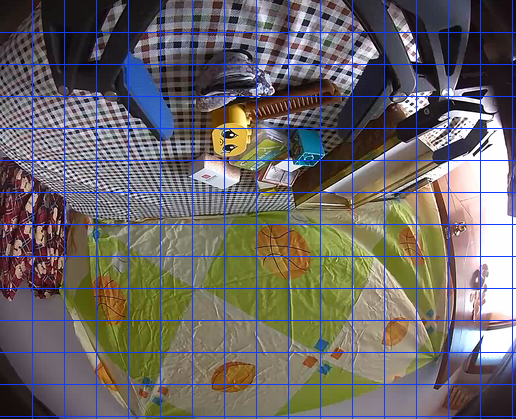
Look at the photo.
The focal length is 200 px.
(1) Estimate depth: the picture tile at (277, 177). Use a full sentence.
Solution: From the look of it, the picture tile at (277, 177) is 0.316 m from the camera.
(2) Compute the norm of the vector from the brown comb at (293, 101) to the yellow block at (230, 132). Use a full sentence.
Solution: The distance separating the brown comb at (293, 101) and the yellow block at (230, 132) is roughly 0.072 m.
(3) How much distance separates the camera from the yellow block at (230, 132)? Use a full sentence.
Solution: From the lens, the yellow block at (230, 132) is about 0.194 m away.
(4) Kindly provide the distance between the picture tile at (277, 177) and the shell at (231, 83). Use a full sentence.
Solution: The real-world distance between the picture tile at (277, 177) and the shell at (231, 83) is approximately 0.197 m.
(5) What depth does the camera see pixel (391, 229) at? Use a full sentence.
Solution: The camera sees pixel (391, 229) at a depth of 0.589 m.
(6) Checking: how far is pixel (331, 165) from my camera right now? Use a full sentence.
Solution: The photo places pixel (331, 165) at a depth of 0.306 m.
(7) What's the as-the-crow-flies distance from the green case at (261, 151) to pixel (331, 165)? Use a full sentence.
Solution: The distance from the green case at (261, 151) to pixel (331, 165) is 0.132 m.
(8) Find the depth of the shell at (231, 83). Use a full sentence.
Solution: In this image, the depth of the shell at (231, 83) is roughly 0.135 m.
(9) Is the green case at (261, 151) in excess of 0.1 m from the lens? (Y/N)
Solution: Y.
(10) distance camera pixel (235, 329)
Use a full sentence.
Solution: Measured from the camera, pixel (235, 329) is 0.444 m away.
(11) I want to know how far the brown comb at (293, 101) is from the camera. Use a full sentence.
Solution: Looking through the camera, the brown comb at (293, 101) is about 0.183 m away.
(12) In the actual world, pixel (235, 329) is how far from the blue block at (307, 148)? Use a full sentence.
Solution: The real-world distance between pixel (235, 329) and the blue block at (307, 148) is approximately 0.481 m.
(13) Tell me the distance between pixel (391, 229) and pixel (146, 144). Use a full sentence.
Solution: The estimated distance from pixel (146, 144) to pixel (391, 229) is 0.754 m.
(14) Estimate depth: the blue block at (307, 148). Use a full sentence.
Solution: Measured from the camera, the blue block at (307, 148) is 0.230 m away.
